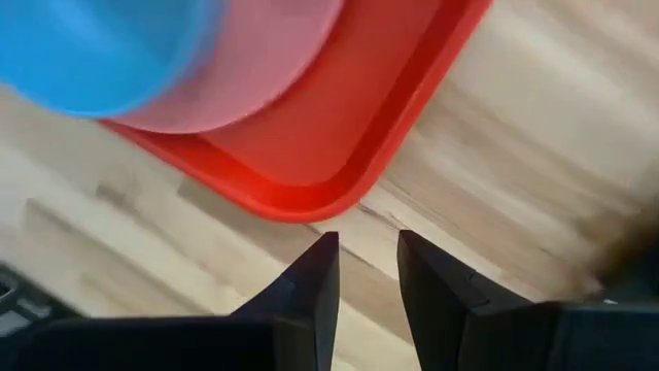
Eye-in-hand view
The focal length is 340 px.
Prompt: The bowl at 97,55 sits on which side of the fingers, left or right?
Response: left

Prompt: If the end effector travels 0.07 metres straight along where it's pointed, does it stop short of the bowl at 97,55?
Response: yes

